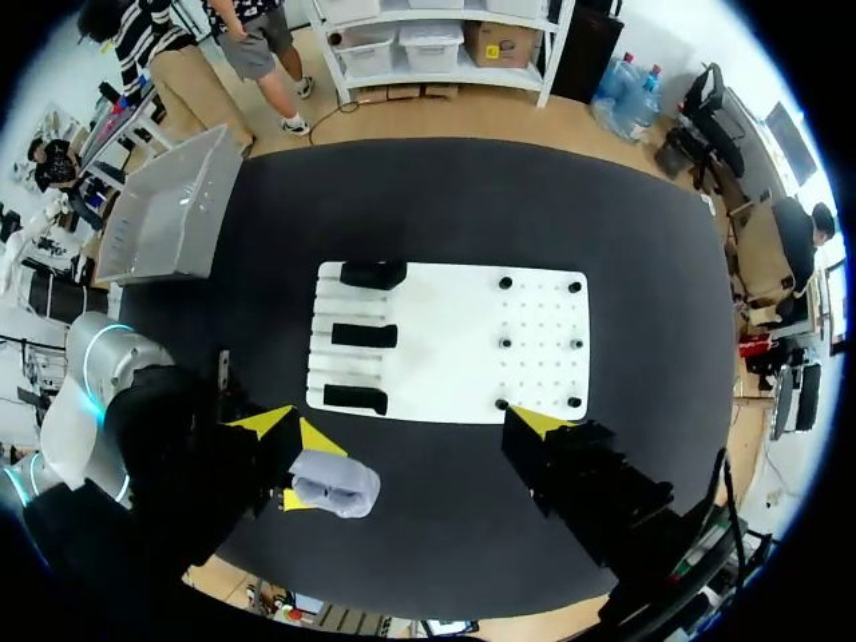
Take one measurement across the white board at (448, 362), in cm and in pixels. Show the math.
Physical size ≈ 15.7 cm
Edge pixels: (446, 421), (452, 265)
Apparent size = √((452 − 446)² + (421 − 265)²) = 156 px
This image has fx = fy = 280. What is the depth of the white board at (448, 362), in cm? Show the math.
Distance from the camera = focal length × physical size / apparent size = 280 × 15.7 / 156 = 28.2 cm
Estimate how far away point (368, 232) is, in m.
0.31
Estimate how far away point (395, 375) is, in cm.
27.2
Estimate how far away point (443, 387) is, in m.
0.27
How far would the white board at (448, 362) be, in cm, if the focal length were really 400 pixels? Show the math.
Distance from the camera = focal length × physical size / apparent size = 400 × 15.7 / 156 = 40.3 cm
